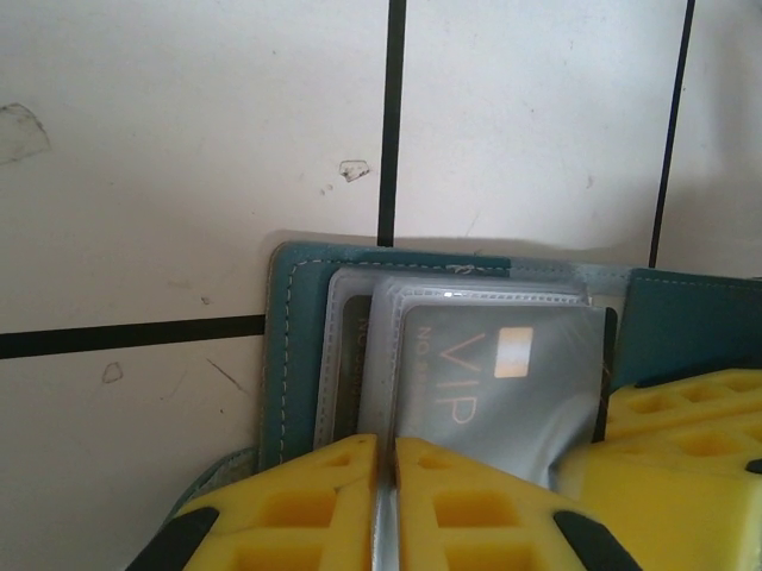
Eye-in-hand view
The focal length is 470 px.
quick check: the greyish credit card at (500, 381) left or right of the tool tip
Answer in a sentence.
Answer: Relative to the end effector, the greyish credit card at (500, 381) falls on the right.
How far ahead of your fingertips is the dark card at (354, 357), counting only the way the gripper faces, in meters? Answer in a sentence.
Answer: For the fingertips to be even with the dark card at (354, 357), the arm must advance 0.009 m.
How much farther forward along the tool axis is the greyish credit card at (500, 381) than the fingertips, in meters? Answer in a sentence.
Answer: The approach depth from the fingertips to the greyish credit card at (500, 381) is about 0.013 m.
